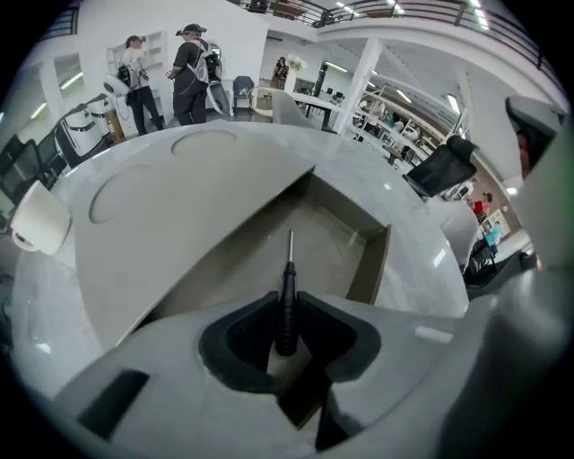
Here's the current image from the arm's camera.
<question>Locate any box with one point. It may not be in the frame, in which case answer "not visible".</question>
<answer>column 369, row 264</answer>
